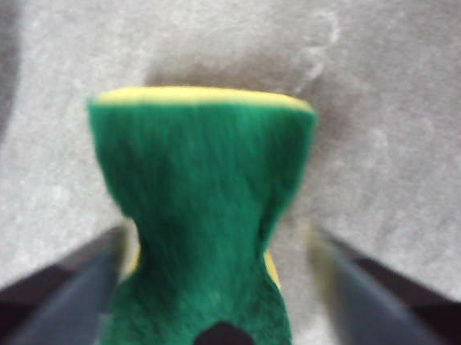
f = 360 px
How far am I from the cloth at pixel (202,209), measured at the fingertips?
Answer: about 1.2 in
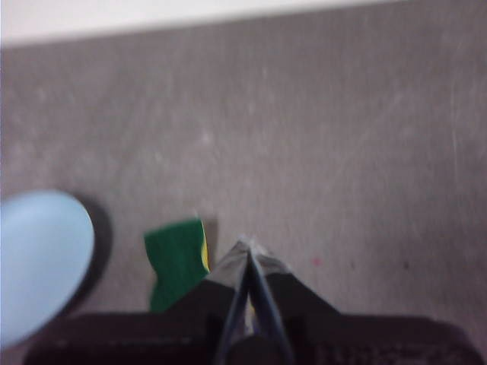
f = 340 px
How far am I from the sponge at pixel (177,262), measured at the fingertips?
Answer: about 9.9 in
